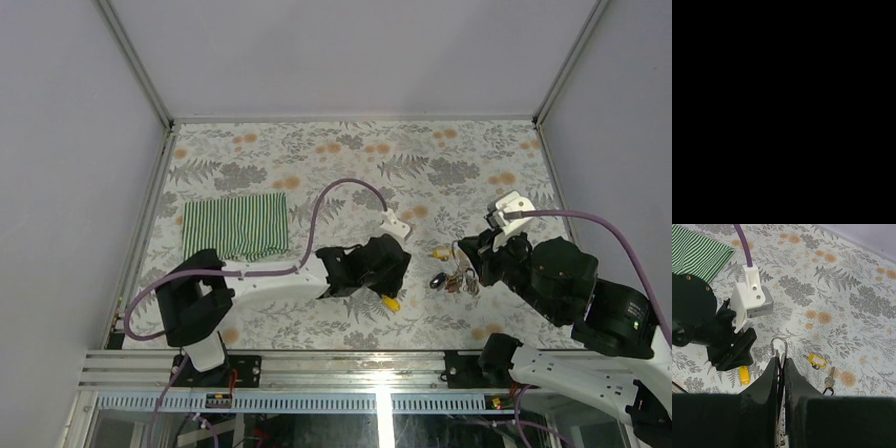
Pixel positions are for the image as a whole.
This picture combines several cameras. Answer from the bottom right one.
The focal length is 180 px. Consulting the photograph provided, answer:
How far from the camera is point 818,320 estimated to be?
0.528 meters

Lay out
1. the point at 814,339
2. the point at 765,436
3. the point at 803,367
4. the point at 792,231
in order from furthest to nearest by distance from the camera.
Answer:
1. the point at 792,231
2. the point at 814,339
3. the point at 803,367
4. the point at 765,436

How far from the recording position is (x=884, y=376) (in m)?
0.476

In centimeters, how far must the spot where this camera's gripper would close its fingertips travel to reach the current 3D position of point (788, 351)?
33.8

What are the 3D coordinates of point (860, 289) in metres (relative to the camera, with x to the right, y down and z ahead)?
(0.244, -0.148, 0.582)

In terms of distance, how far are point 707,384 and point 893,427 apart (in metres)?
0.469

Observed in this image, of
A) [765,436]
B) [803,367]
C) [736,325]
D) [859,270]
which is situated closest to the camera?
[765,436]

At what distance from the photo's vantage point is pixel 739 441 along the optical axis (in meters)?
0.029

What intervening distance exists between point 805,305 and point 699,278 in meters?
0.384

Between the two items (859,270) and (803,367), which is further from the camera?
(859,270)

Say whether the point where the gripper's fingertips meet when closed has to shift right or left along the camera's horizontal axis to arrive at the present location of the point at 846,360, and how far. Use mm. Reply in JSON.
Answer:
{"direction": "right", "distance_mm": 168}

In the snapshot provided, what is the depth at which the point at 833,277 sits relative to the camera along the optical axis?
0.593 metres

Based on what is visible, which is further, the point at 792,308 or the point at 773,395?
the point at 792,308

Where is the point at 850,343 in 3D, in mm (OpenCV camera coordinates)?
(185, 21, 506)

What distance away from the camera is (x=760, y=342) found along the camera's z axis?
1.611 ft

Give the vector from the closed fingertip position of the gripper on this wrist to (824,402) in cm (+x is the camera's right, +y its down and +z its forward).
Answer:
(0.9, -0.8, -11.6)

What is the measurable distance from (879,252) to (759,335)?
0.533 metres

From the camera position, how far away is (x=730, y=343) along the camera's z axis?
0.953ft

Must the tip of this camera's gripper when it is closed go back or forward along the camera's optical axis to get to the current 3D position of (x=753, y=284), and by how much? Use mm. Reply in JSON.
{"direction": "forward", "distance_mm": 117}

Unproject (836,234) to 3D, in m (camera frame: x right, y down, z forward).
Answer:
(0.196, -0.376, 0.676)

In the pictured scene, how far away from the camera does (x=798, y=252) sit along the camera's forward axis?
0.628 metres

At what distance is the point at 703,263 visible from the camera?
56.5 centimetres

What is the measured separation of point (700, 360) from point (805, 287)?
369 millimetres

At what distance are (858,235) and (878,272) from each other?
16.5 cm

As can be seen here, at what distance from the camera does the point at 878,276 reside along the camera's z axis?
60.9 cm

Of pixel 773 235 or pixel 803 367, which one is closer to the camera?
pixel 803 367

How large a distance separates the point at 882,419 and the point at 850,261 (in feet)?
2.252
